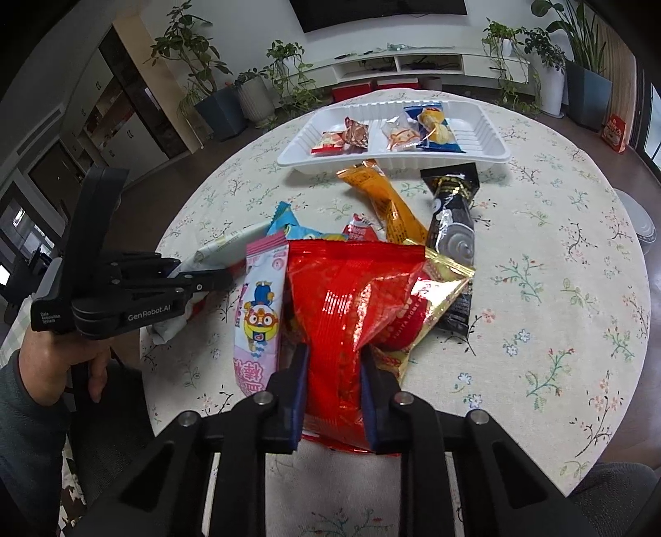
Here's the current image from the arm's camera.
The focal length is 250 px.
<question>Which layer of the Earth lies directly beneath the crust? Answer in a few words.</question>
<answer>The mantle</answer>
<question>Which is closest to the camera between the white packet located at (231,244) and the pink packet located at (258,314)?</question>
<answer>pink packet</answer>
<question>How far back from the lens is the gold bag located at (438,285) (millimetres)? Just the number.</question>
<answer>131</answer>
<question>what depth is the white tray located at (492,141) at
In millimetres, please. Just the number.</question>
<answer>221</answer>
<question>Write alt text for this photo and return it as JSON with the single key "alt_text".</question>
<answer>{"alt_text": "A black gripper in front of a pile of colourful snack packets on a table with a floral cloth, with a white tray holding more packets behind them and potted plants in the background."}</answer>
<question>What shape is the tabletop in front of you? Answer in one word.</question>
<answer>Round</answer>
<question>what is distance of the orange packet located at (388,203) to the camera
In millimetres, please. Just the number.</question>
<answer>199</answer>
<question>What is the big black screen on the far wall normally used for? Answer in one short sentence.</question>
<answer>It is normally used for watching programmes and films.</answer>
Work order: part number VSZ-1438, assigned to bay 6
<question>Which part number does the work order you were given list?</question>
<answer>VSZ-1438</answer>
